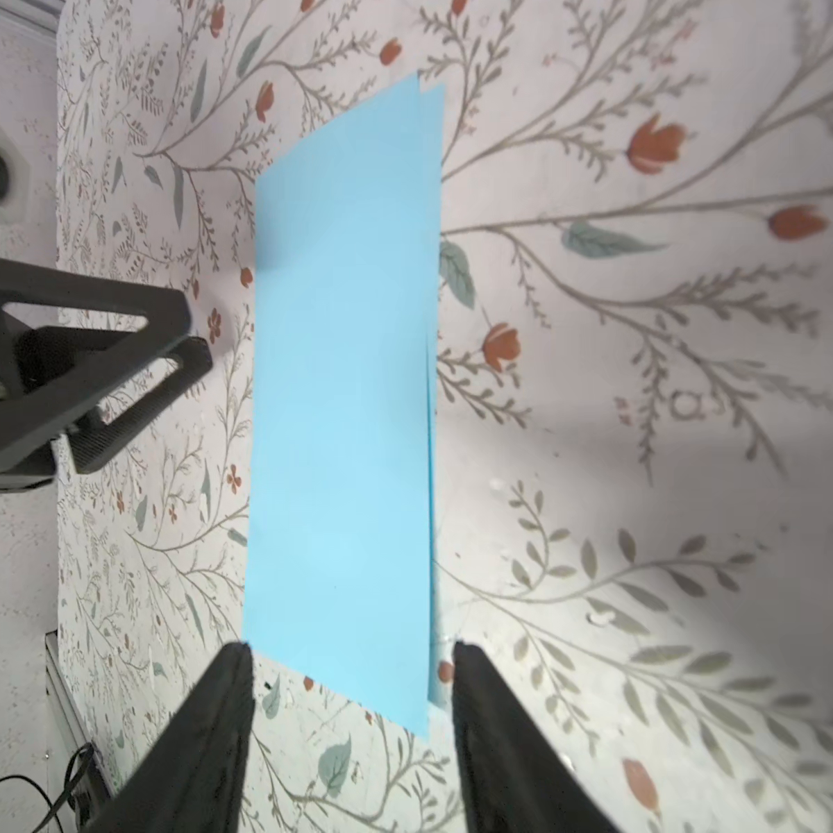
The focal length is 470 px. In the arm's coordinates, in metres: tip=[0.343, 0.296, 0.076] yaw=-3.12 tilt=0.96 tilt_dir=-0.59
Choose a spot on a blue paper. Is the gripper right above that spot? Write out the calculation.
Blue paper: at (349, 195)
Going straight down, the gripper lands at: (500, 598)
Error right in the picture ≈ -0.058 m
Error up in the picture ≈ 0.126 m
Picture right, in the arm's axes = (cos(yaw), sin(yaw)) = (cos(-3.12), sin(-3.12)) = (-1.000, -0.022)
Picture up, in the arm's axes = (-sin(yaw), cos(yaw)) = (0.022, -1.000)
Move = error right · picture right + error up · picture up = -0.058 · (-1.000, -0.022) + 0.126 · (0.022, -1.000) = (0.061, -0.125) m
New position = tip + move = (0.343, 0.296) + (0.061, -0.125) = (0.404, 0.171) m
Distance to move = √(0.061² + (-0.125)²) = 0.139 m
Lined up (within 0.02 m)? 0.139 ≥ 0.02, so no
